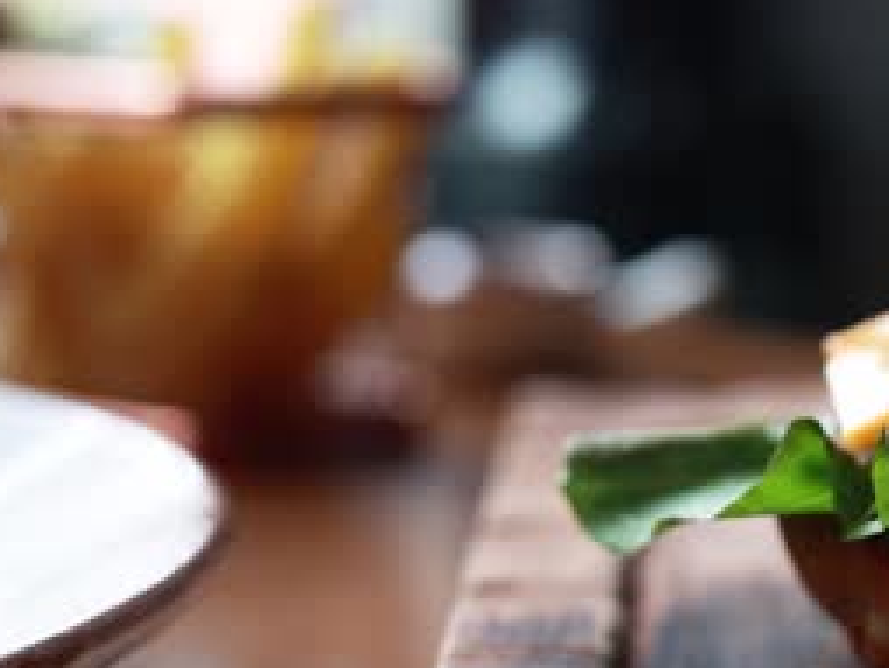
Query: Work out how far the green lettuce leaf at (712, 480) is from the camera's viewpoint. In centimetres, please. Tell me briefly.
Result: About 47.5 cm.
